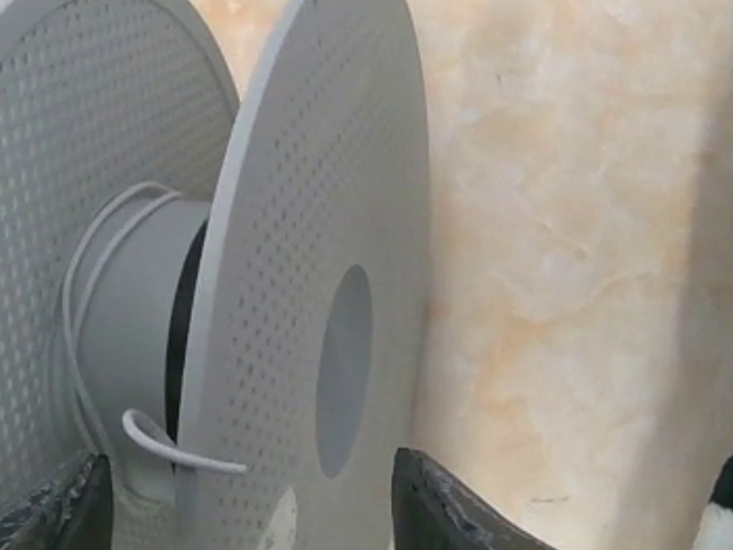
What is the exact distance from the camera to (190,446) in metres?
0.14

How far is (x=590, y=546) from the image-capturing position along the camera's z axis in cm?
31.0

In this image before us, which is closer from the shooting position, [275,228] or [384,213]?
[275,228]

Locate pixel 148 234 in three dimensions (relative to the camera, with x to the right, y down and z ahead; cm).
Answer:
(-5.1, -0.9, 20.6)

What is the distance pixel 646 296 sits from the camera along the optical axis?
315 mm

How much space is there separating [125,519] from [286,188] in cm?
8.5

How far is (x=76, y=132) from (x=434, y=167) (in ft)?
0.54

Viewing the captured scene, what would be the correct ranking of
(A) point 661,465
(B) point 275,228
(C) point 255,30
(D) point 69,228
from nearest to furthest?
(B) point 275,228 → (D) point 69,228 → (A) point 661,465 → (C) point 255,30

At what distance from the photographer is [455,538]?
0.10 metres

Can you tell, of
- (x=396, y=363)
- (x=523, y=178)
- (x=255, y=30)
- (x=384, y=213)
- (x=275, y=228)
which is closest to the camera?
(x=275, y=228)

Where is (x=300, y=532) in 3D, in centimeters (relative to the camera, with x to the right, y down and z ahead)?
(-1.5, 5.6, 19.3)

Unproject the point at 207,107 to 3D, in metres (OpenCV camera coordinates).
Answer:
(-0.044, -0.046, 0.248)

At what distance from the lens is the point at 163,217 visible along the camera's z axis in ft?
0.69

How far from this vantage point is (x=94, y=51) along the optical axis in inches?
7.88

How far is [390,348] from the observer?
0.857ft

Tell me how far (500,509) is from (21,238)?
0.20m

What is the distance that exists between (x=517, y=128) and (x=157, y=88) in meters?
0.15

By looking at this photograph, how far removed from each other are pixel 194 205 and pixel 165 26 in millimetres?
47

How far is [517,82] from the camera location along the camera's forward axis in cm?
33.3

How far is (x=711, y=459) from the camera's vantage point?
0.30 metres

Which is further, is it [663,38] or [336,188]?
[663,38]

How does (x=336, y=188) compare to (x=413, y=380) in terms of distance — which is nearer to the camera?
(x=336, y=188)

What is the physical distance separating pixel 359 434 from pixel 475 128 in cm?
14.1
